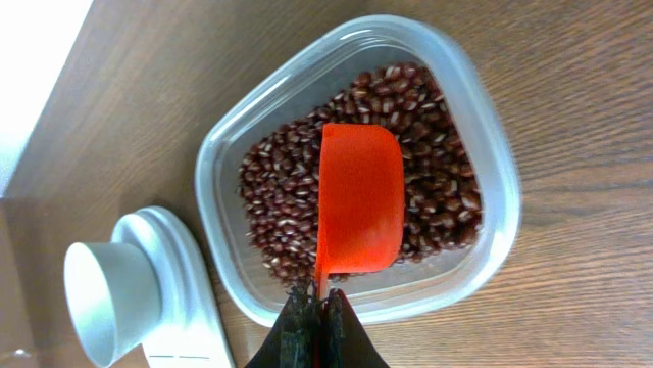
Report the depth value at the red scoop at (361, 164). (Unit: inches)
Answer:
4.0 inches.
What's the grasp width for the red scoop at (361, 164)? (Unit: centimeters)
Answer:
2.6 centimeters.
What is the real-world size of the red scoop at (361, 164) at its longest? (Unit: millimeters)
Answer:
48 millimeters.
